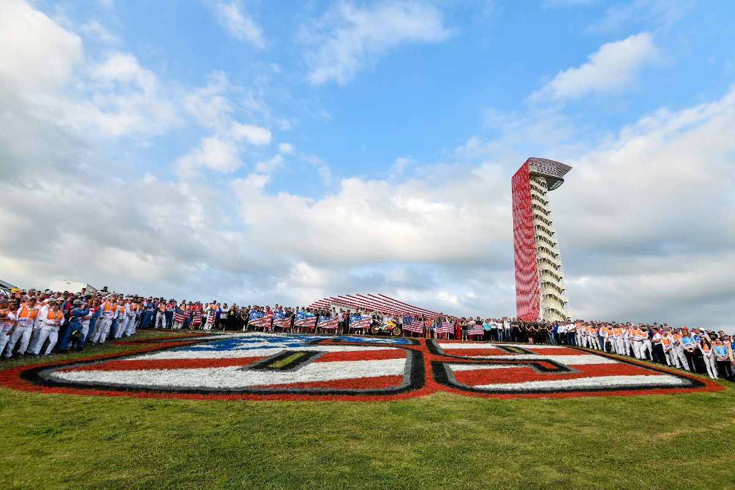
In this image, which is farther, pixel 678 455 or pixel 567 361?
pixel 567 361

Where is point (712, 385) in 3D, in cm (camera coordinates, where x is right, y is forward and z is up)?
(1512, 1638, -617)

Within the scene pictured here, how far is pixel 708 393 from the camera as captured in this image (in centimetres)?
1474

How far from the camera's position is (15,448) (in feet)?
22.6

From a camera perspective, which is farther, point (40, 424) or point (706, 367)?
point (706, 367)

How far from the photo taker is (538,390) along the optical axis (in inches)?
532

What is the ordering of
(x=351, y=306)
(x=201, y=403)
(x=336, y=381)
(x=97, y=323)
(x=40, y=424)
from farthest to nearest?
(x=351, y=306), (x=97, y=323), (x=336, y=381), (x=201, y=403), (x=40, y=424)

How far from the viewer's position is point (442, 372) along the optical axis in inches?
632

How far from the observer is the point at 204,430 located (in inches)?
323

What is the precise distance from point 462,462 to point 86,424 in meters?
8.13

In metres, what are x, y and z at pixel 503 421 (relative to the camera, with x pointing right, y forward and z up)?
(3.58, 9.84, -4.64)

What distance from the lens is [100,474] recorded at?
6.15 m

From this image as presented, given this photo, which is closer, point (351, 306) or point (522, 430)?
point (522, 430)

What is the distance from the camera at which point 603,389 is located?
1417 centimetres

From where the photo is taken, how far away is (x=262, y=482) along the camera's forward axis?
6.14m

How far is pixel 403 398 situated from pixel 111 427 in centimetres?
759

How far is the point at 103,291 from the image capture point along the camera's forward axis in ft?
88.6

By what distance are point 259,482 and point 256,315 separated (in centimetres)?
2997

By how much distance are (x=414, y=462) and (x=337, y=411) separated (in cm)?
336

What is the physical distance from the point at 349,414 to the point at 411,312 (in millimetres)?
36564

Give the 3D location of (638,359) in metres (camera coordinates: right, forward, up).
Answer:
(17.96, 24.73, -7.57)

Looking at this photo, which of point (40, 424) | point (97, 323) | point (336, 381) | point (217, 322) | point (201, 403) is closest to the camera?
point (40, 424)

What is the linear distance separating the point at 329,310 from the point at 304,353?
61.7 feet
